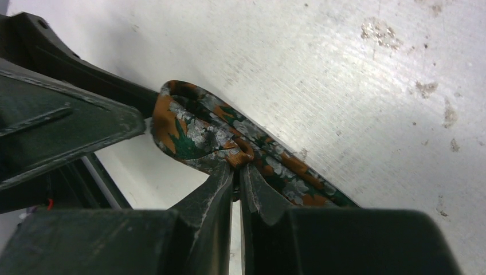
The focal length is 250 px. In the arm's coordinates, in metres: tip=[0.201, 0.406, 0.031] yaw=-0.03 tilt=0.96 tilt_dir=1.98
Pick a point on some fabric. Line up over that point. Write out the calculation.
Fabric: pixel (204, 134)
Going straight down, the gripper lands at: (253, 163)
Error right in the image: about -0.017 m
Error up in the image: about 0.021 m
Image right, in the arm's axes = (cos(yaw), sin(yaw)) = (cos(-0.03), sin(-0.03)) = (1.000, -0.030)
Image up, in the arm's axes = (-sin(yaw), cos(yaw)) = (0.030, 1.000)
Move = error right * image right + error up * image up = -0.017 * (1.000, -0.030) + 0.021 * (0.030, 1.000) = (-0.016, 0.022) m
New position = tip + move = (0.201, 0.406) + (-0.016, 0.022) = (0.185, 0.428) m
Length of the move = sqrt((-0.016)^2 + 0.022^2) = 0.027 m
Lined up before the move (within 0.02 m)? 0.027 >= 0.02, so no
